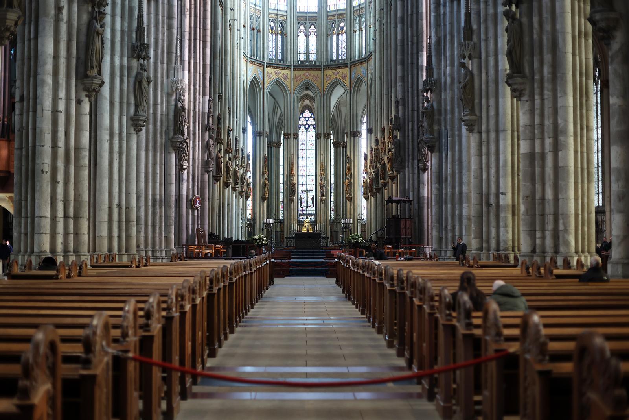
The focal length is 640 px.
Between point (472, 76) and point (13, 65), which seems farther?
point (13, 65)

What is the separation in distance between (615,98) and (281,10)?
162 ft

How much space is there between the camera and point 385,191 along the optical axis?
41.2 m

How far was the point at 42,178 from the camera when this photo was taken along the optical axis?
558 inches

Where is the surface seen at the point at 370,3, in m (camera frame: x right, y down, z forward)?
(4.62, -17.12, 52.84)

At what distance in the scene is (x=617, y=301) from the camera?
688 centimetres

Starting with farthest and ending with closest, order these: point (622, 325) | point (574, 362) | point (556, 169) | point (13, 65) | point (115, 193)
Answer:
1. point (13, 65)
2. point (115, 193)
3. point (556, 169)
4. point (622, 325)
5. point (574, 362)

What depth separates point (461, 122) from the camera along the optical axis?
78.3ft

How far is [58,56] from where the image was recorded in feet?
47.5

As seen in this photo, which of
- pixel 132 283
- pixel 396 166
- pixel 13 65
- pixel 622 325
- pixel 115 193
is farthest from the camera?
pixel 396 166

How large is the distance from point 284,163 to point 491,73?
3902 cm

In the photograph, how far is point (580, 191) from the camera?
14.8 metres

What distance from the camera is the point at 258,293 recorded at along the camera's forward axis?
17938 millimetres

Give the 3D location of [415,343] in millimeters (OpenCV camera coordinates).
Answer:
(1216, 1602, 7680)

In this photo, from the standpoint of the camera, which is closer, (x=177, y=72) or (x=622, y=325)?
(x=622, y=325)

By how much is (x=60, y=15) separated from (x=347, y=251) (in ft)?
64.4

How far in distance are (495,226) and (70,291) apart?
46.5ft

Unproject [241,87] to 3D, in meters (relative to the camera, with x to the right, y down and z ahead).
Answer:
(-5.88, -9.80, 51.06)

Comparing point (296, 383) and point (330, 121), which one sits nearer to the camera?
point (296, 383)

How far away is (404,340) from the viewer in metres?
9.05

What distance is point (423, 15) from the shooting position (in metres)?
33.6

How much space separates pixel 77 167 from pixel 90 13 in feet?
12.4

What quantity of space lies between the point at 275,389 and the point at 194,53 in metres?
28.9
